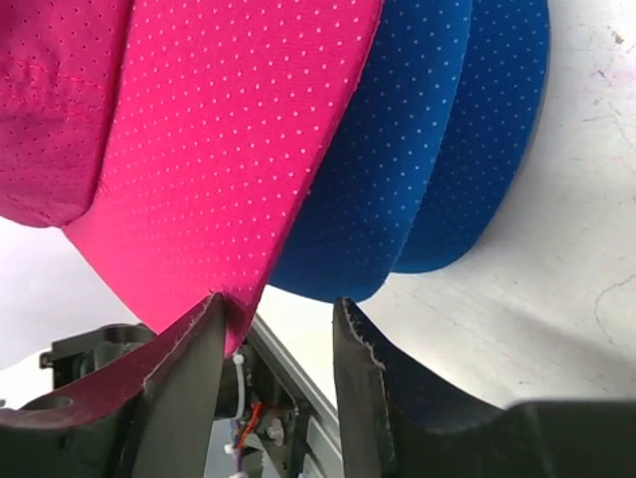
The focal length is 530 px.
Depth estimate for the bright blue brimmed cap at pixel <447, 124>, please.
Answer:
15.7 centimeters
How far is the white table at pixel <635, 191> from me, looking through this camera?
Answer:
14.8 centimeters
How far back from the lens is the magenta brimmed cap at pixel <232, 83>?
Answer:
13.4 centimeters
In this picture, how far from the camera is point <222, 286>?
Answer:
14.8 centimeters
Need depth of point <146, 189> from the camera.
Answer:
15.7 centimeters
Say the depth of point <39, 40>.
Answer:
14.3 centimeters
